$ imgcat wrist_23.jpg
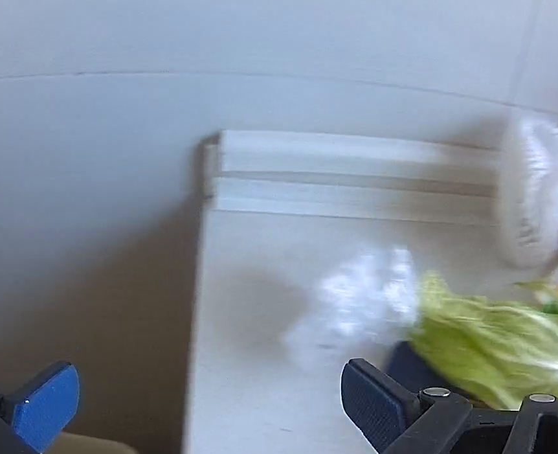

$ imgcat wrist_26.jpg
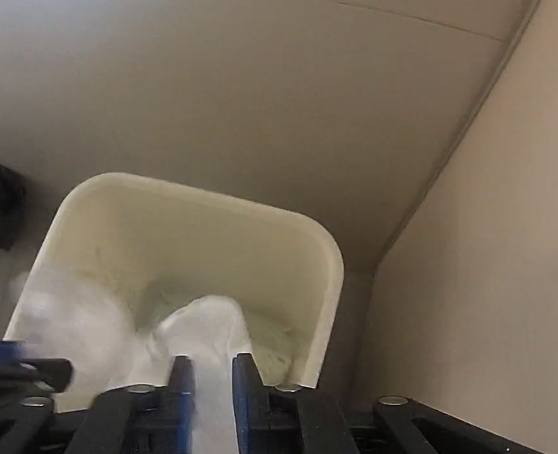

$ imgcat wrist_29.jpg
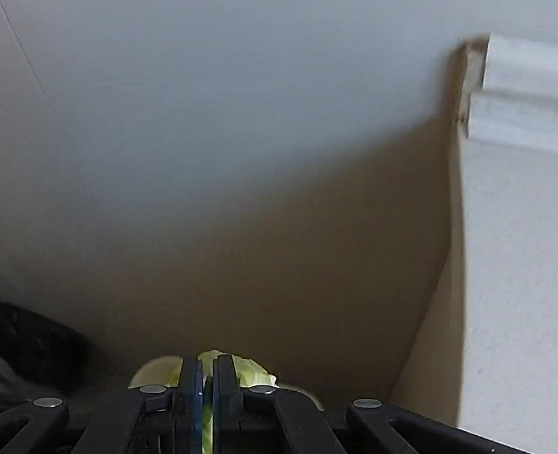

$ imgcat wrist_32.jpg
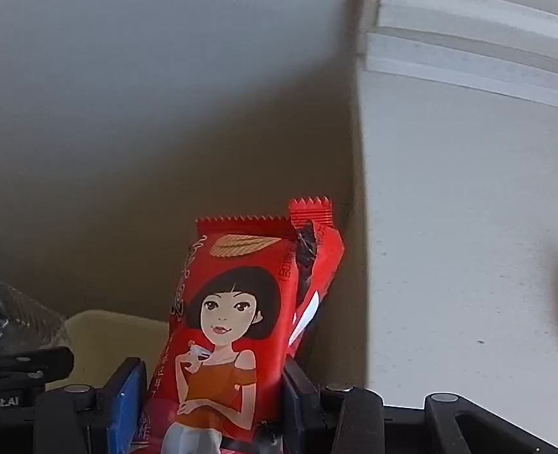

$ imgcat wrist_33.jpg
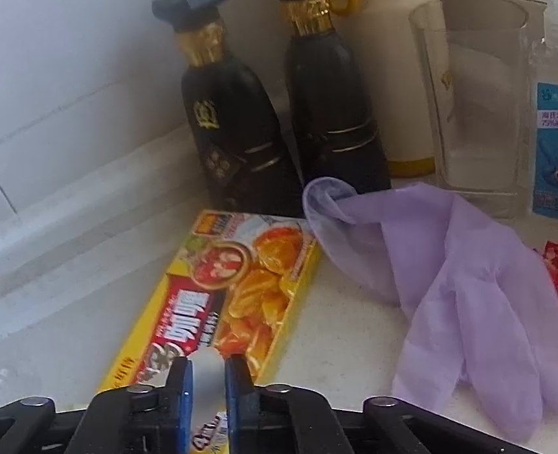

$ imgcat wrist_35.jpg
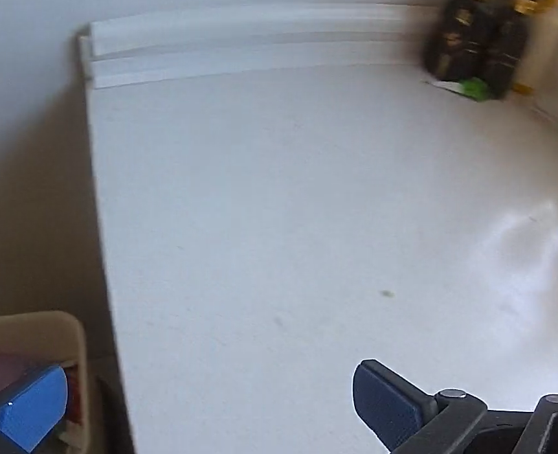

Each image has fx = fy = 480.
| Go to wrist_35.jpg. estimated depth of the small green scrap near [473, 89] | 516 millimetres |
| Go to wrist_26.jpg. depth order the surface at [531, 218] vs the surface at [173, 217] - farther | the surface at [173, 217] |
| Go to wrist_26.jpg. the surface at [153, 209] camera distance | 367 millimetres |
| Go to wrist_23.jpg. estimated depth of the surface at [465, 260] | 391 millimetres |
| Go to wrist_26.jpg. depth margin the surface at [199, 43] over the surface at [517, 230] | 93 millimetres |
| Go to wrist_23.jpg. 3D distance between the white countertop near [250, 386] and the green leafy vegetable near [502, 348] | 152 millimetres |
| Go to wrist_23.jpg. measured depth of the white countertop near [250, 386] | 276 millimetres |
